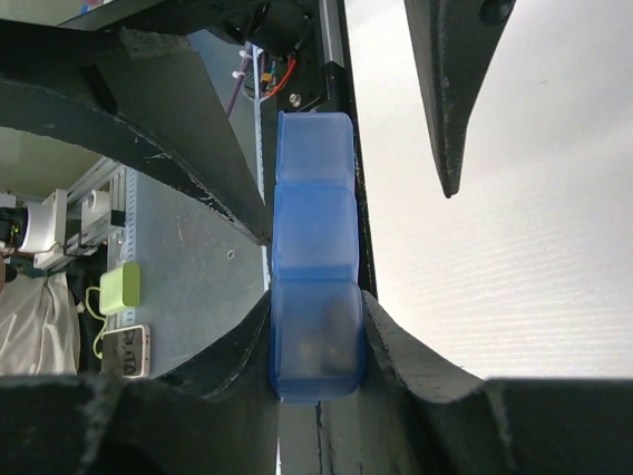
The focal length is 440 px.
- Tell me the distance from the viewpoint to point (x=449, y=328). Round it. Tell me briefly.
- Maybe 13 inches.
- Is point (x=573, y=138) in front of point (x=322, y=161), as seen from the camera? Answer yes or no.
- No
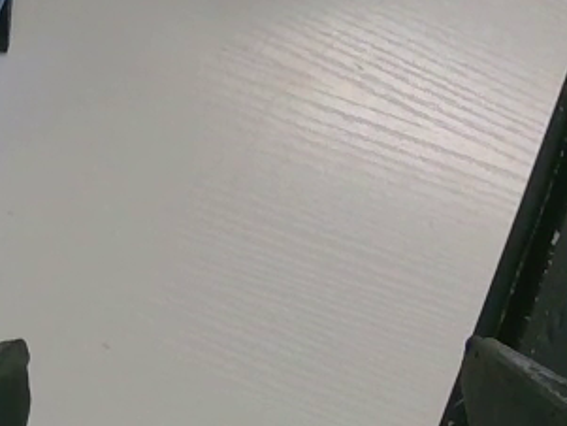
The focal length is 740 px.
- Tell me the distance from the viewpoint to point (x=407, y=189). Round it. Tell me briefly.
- Maybe 15 inches.
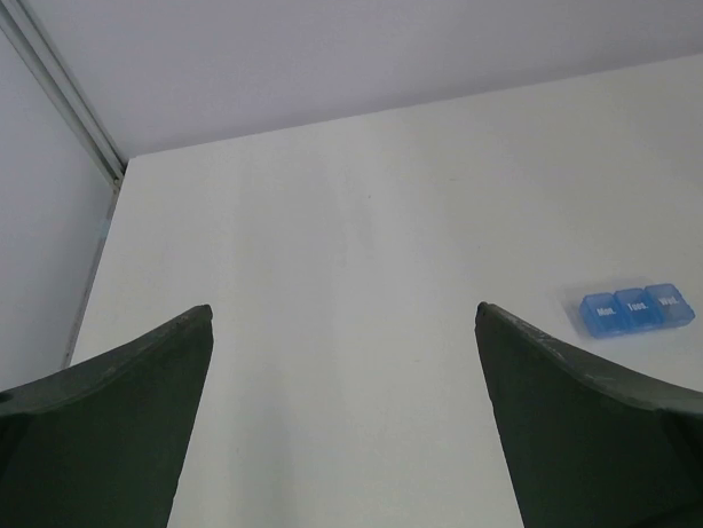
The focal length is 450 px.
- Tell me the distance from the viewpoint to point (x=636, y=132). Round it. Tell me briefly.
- Maybe 23 inches.
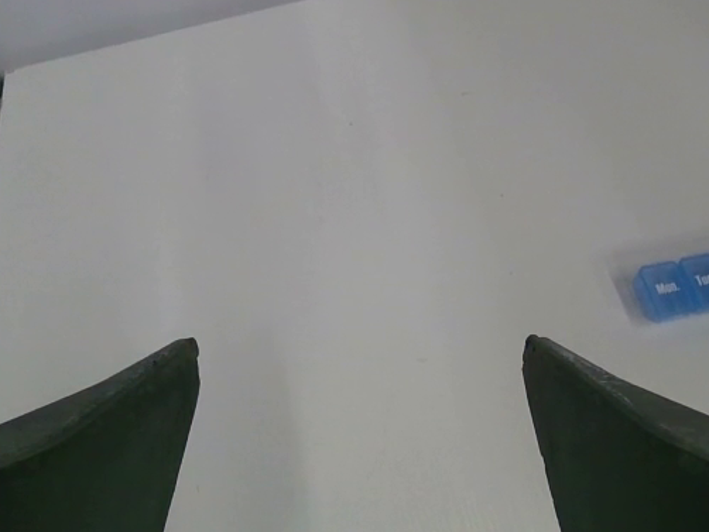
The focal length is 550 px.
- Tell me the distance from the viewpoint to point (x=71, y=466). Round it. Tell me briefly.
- Maybe 4 inches.
